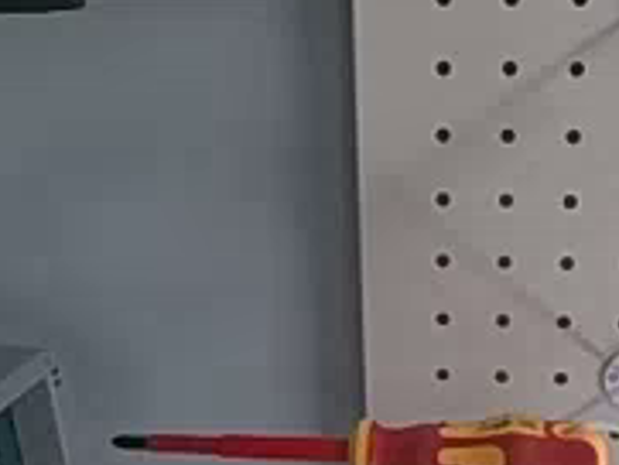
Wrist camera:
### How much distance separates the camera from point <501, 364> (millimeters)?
349

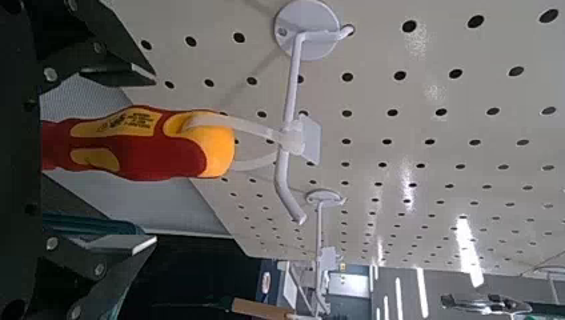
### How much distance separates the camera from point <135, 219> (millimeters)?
505

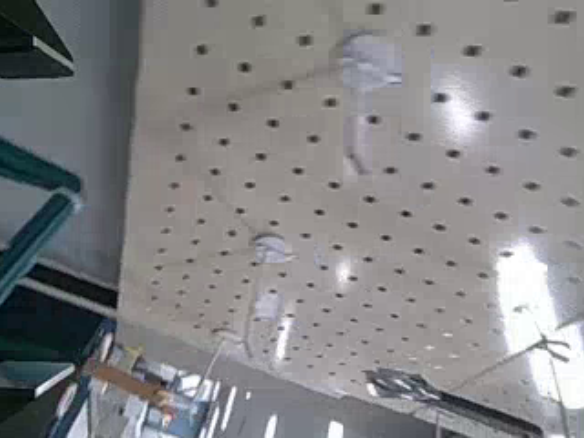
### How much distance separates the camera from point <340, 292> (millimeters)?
377

